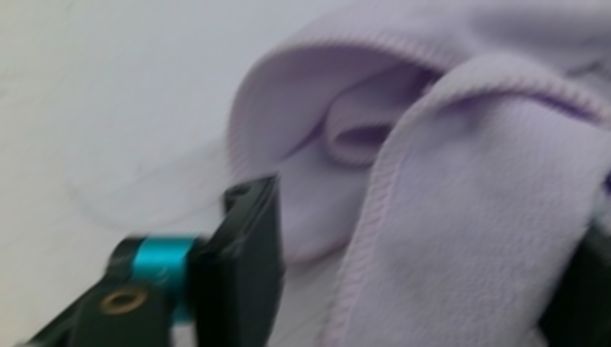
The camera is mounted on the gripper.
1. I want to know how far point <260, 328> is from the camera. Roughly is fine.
approximately 4 inches
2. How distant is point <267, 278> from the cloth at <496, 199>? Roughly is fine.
approximately 2 inches
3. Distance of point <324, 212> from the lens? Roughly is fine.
approximately 6 inches
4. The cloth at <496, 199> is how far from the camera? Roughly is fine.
approximately 3 inches
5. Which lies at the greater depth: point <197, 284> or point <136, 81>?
point <136, 81>
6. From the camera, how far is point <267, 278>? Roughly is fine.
approximately 4 inches
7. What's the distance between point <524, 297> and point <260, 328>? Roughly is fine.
approximately 2 inches
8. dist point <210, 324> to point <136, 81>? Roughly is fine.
approximately 6 inches
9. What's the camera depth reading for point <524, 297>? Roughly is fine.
approximately 3 inches
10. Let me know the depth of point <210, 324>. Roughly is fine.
approximately 3 inches
